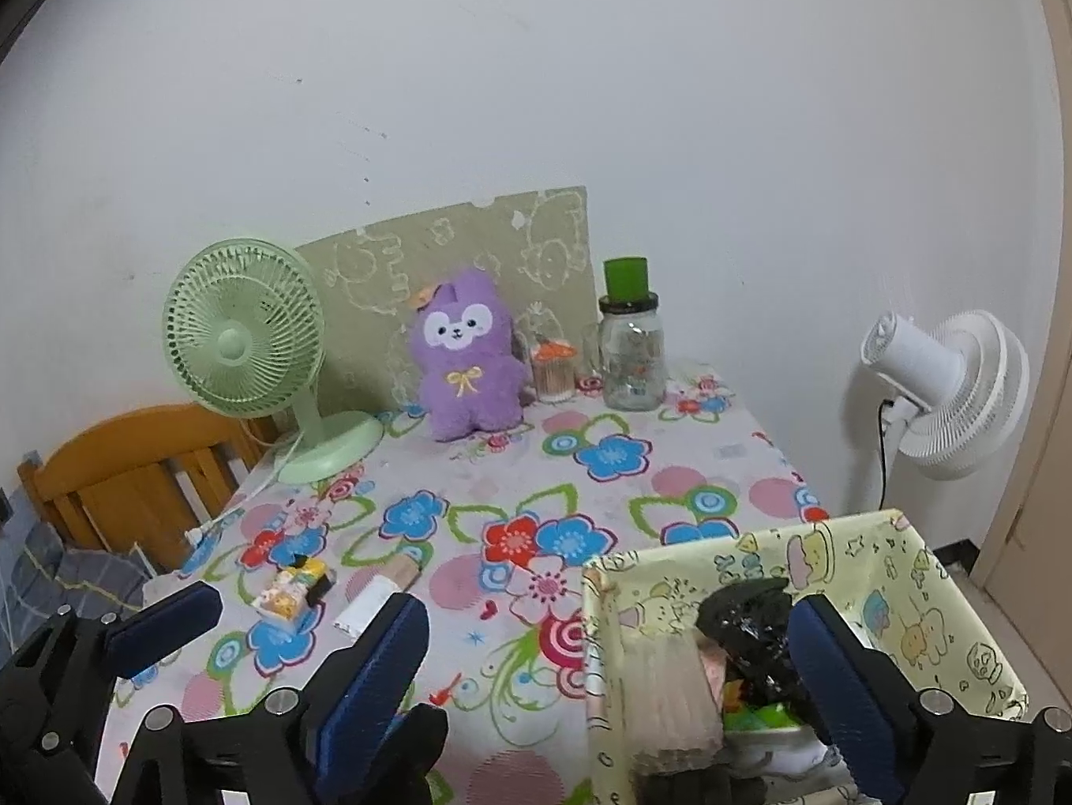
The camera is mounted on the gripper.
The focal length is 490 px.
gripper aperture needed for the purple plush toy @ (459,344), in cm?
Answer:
12 cm
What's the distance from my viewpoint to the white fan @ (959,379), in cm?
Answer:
59 cm
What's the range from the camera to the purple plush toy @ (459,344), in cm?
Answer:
57 cm
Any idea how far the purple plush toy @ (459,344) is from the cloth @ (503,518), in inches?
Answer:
10 in
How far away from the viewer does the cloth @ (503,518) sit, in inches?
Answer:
18 in
